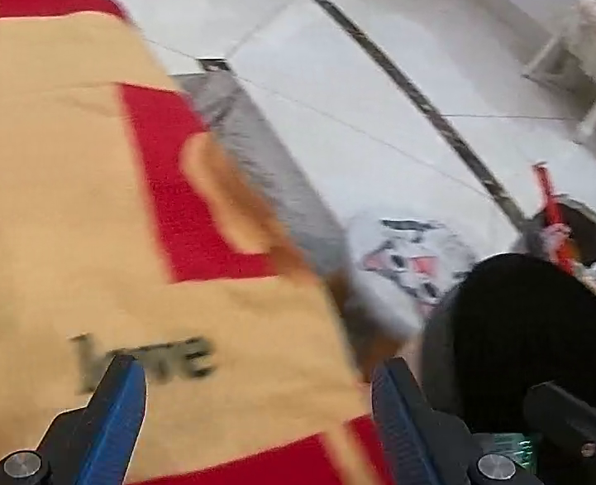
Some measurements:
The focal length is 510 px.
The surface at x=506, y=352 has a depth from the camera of 0.35 meters.
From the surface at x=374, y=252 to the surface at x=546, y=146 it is 1.24 meters.
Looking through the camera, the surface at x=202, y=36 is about 1.36 meters away.
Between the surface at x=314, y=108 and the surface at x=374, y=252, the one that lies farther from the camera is the surface at x=314, y=108.
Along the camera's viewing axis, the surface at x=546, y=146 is 1.66 meters out.
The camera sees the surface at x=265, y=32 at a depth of 1.48 meters.
